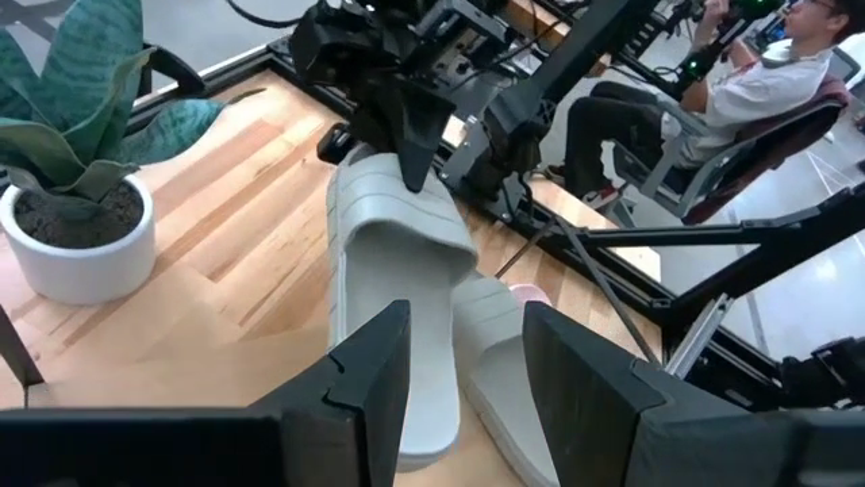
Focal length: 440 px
If the two objects were slid sideways until they lined up along the camera's line of sight, which would be blocked from view, the grey slide near (488, 310) or the plant near (70, 156)? -> the grey slide
If the camera were pointing due south, would the plant near (70, 156) be west or east of the grey slide near (488, 310)? -> east
In the camera view, is neither 'the gripper is right of the plant near (70, 156)' nor 'the plant near (70, 156) is left of the gripper' false? -> yes
